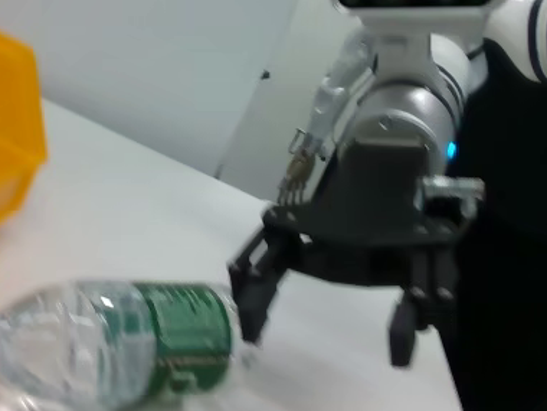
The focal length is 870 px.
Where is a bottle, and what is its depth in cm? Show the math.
Pixel: (100, 346)
Edge pixels: (89, 281), (89, 408)
Size in the image = 408 − 281 = 127 px
True size ≈ 5.9 cm
Depth = focal length × true size / size in the image = 870 × 5.9 / 127 = 40.4 cm
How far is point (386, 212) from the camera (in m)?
0.436
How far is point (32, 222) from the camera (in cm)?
60.5
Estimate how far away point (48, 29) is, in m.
0.882
